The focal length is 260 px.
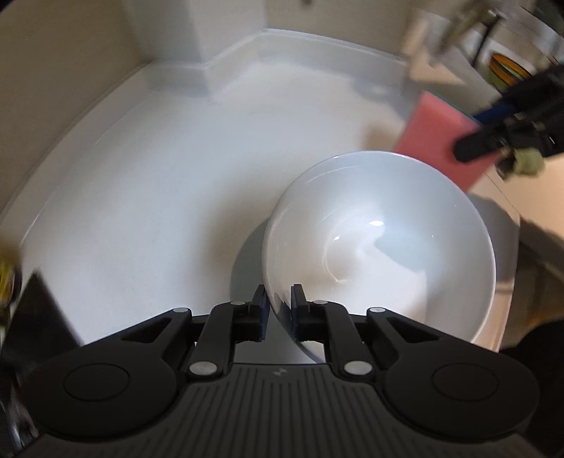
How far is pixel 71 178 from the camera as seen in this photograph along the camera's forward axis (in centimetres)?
31.3

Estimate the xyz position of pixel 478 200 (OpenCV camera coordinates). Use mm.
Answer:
(222, -41, 243)

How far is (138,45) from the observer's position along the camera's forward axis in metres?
0.314

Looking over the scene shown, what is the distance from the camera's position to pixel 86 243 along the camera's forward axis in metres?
0.257

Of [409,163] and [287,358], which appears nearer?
[409,163]

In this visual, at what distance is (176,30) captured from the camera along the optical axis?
26.8 centimetres

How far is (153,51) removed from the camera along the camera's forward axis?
0.324 m

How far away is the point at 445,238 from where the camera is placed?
0.171m

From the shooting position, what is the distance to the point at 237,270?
229 millimetres

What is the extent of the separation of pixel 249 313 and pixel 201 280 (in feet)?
0.441

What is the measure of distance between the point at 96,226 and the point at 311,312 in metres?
0.292

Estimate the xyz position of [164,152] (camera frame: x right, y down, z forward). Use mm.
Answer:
(-154, -109, 307)

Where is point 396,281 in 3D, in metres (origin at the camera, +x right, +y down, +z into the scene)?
(0.091, 0.036, 0.203)

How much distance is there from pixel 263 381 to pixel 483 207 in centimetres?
30.1

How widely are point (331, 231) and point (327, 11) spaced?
1.094 feet

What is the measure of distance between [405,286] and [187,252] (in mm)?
197

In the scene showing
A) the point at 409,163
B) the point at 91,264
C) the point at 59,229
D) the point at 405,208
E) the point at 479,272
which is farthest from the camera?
the point at 59,229

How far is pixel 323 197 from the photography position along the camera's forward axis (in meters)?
0.185

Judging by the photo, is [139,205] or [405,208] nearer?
[405,208]

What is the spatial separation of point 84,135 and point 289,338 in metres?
0.424

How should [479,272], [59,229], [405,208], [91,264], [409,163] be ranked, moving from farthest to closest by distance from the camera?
[59,229] > [91,264] > [405,208] > [409,163] > [479,272]

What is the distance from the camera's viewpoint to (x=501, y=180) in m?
0.253

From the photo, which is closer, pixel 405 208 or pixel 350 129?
pixel 405 208
